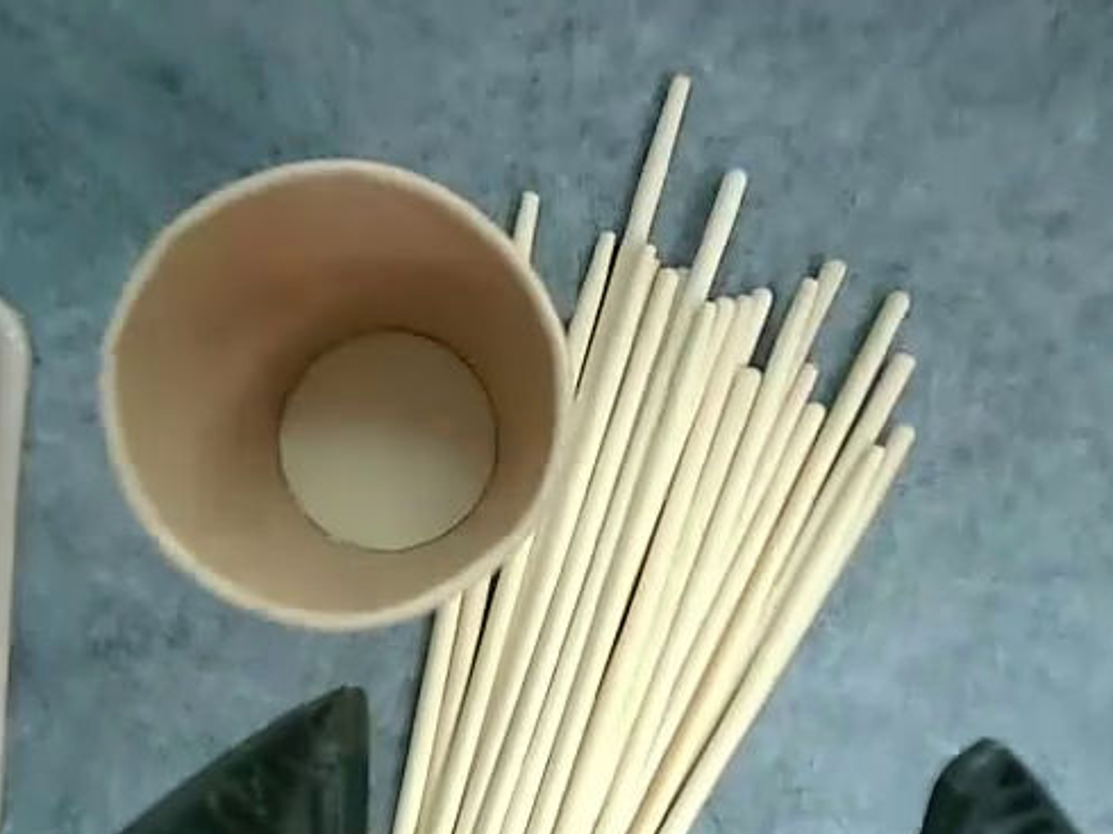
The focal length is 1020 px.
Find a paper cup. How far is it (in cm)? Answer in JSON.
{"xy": [335, 387], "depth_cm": 25.1}
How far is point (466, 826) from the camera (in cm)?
24.7
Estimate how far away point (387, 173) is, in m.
0.16
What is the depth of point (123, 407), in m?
0.16
